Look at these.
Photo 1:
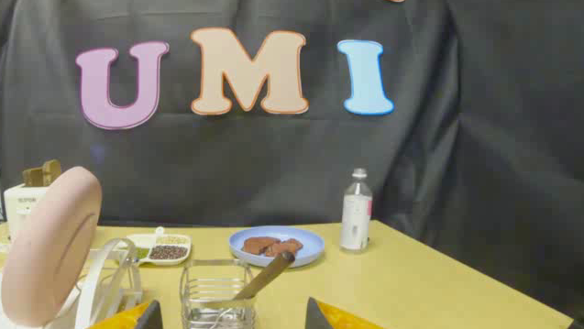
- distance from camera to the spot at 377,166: 997mm
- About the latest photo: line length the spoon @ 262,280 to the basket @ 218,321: 77mm
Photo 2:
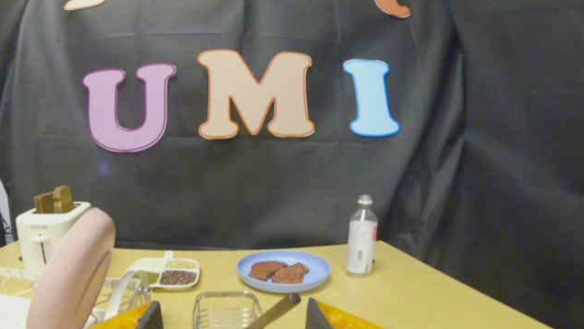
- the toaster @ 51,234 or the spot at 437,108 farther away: the spot at 437,108
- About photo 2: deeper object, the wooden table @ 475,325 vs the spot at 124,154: the spot at 124,154
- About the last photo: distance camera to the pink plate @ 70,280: 173mm
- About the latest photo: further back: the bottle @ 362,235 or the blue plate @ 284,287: the bottle
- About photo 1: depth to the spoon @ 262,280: 238mm
